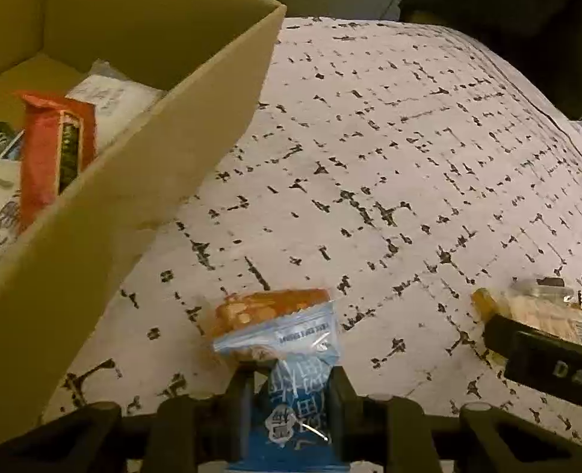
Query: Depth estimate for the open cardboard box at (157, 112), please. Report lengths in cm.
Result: 11.6 centimetres
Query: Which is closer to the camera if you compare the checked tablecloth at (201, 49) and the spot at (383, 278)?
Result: not in view
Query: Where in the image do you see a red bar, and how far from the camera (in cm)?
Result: (53, 152), 11.7 centimetres
